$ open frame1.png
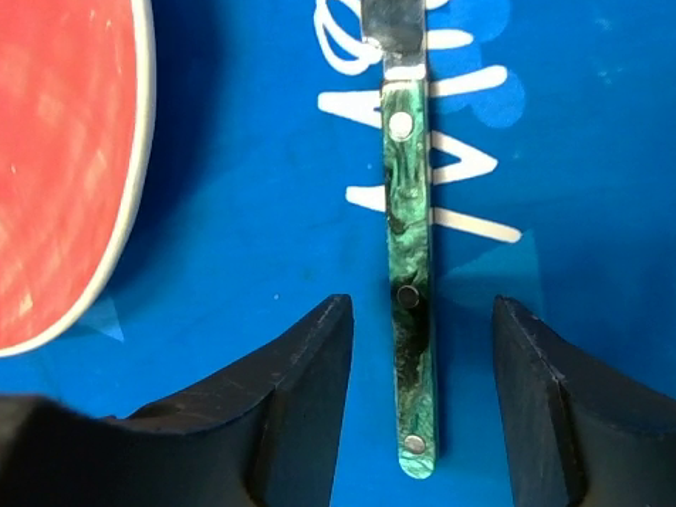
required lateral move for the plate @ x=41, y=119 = left
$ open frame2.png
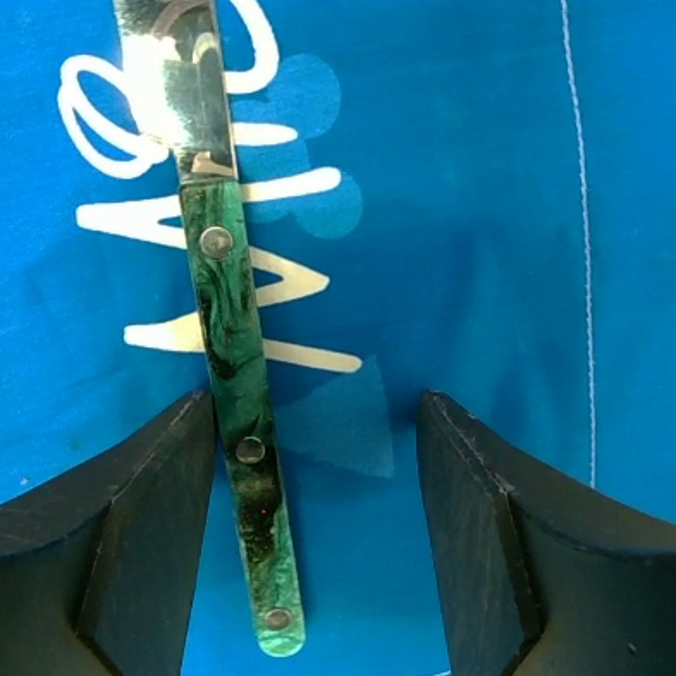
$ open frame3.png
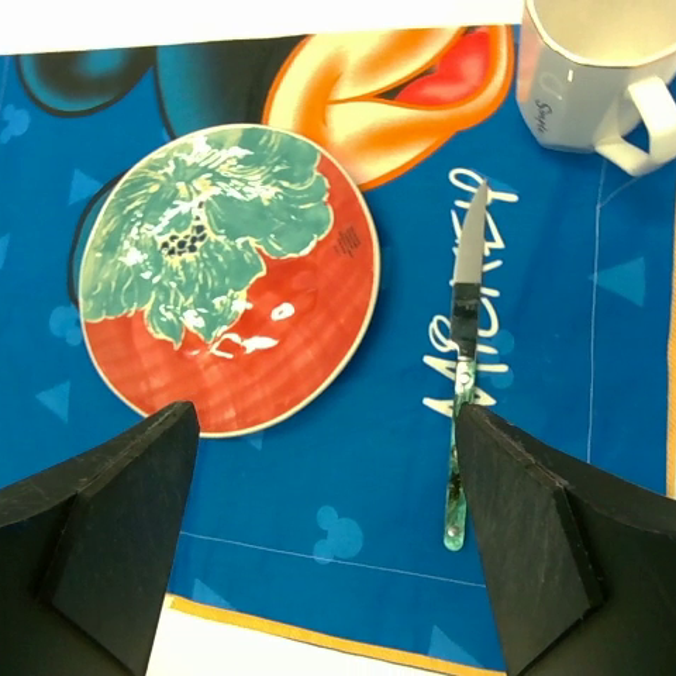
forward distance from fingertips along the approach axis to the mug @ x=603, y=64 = 0.177 m
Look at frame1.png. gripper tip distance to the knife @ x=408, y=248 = 0.016 m
